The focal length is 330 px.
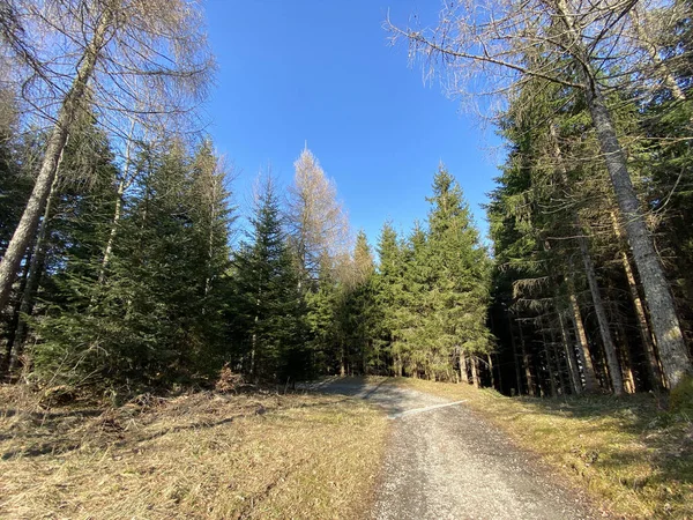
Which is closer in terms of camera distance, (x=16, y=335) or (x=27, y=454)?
(x=27, y=454)

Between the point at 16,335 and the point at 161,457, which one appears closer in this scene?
the point at 161,457

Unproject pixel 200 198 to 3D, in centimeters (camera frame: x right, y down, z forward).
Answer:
(-453, -192, 1018)

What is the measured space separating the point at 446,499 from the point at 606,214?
34.3ft

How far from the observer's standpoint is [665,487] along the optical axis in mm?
3418

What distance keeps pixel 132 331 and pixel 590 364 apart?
14565 millimetres

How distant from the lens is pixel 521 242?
13.2m

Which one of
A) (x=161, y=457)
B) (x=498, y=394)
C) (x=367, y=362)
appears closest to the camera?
(x=161, y=457)

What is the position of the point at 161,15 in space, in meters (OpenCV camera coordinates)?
(-2.66, -3.50, 4.71)

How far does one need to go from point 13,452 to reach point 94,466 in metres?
1.12

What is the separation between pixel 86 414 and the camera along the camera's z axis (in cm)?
616

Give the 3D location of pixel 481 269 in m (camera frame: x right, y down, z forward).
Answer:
(7.19, 0.52, 17.53)

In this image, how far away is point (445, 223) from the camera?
18.9 metres

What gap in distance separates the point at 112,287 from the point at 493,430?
9001mm

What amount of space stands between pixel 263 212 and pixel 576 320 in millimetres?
12495

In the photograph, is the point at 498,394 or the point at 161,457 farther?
the point at 498,394

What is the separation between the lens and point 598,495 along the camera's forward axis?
3.87m

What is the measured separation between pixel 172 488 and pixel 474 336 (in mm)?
15628

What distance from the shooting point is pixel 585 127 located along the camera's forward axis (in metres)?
10.3

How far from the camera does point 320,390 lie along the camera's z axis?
14781 mm

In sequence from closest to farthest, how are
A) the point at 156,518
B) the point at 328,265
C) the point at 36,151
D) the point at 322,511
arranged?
1. the point at 156,518
2. the point at 322,511
3. the point at 36,151
4. the point at 328,265

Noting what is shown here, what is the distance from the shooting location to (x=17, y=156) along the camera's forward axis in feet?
24.8

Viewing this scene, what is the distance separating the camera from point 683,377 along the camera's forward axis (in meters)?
5.05
